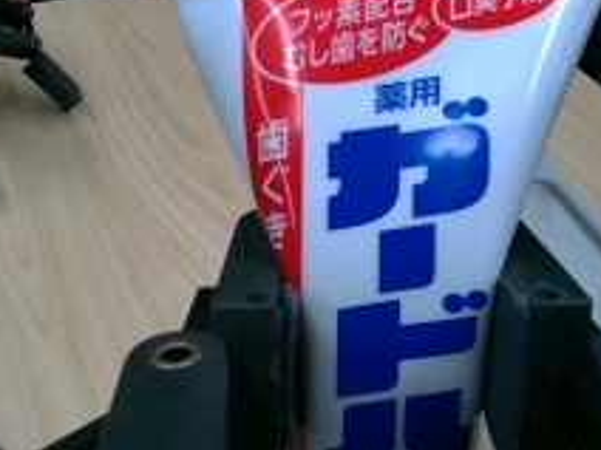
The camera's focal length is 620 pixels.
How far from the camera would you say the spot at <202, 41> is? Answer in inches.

2.9

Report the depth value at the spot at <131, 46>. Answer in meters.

0.492

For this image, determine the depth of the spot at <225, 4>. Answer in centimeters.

7.0

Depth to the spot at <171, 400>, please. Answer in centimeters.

6.2

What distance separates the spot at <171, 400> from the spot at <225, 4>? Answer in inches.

1.7

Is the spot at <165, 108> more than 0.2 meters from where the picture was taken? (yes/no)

Yes.

